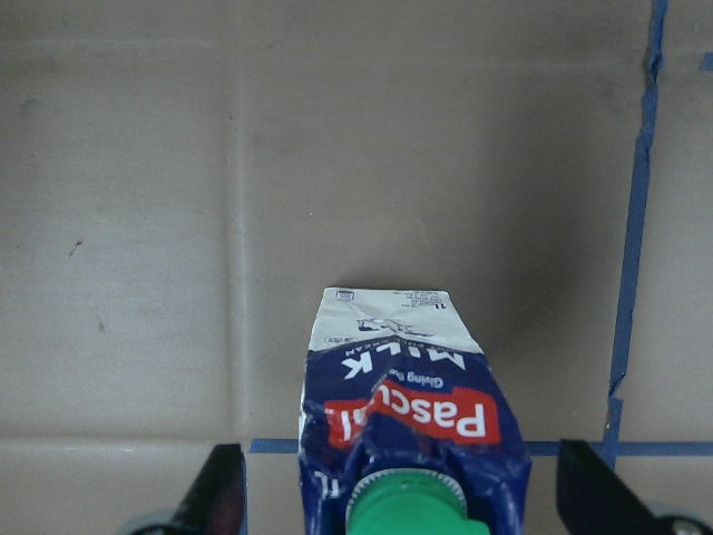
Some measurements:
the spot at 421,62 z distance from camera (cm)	28.7
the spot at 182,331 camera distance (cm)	31.4
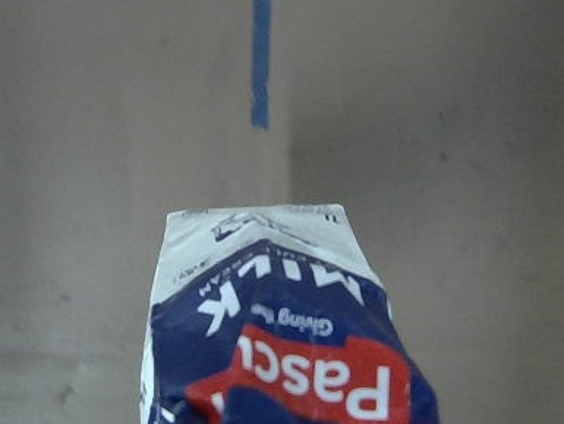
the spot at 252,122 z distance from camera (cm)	39.2
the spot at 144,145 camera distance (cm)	38.9
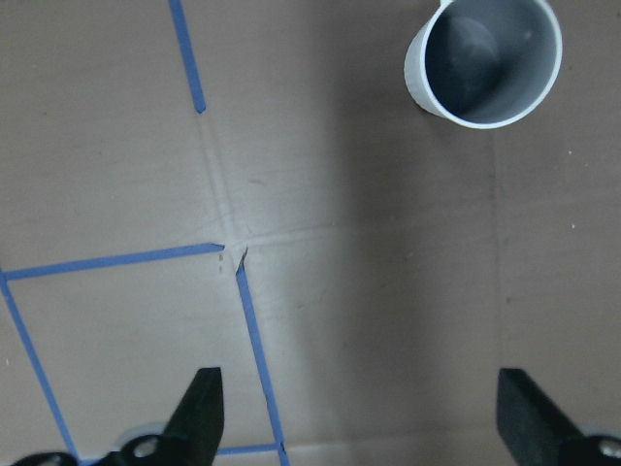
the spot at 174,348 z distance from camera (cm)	45.6
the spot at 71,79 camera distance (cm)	37.8
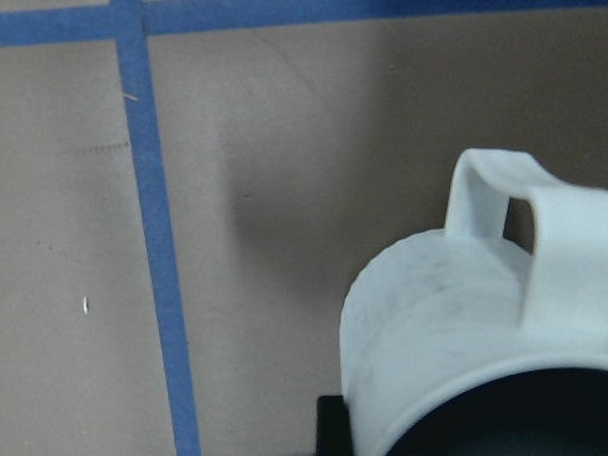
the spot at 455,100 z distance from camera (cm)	19.2
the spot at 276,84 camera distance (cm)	19.0
